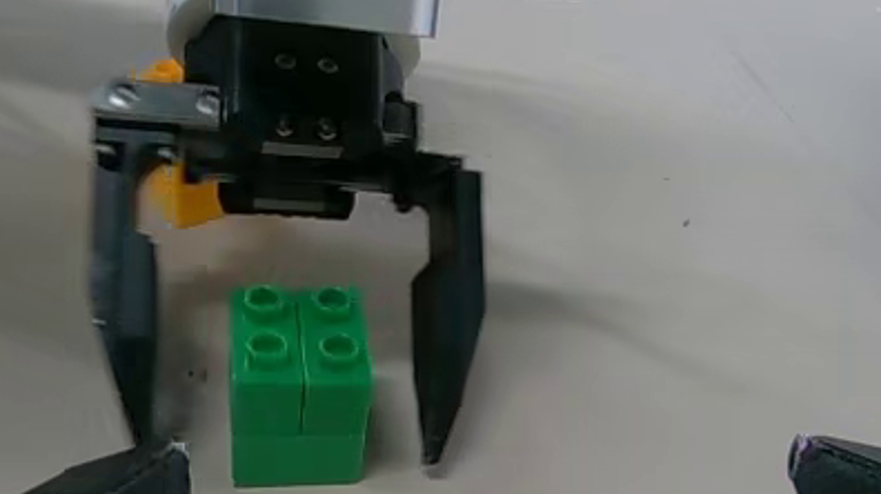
How far does the green cube located at (328, 314) extend at its longest? [centimetres] A rough figure will do.

3 cm

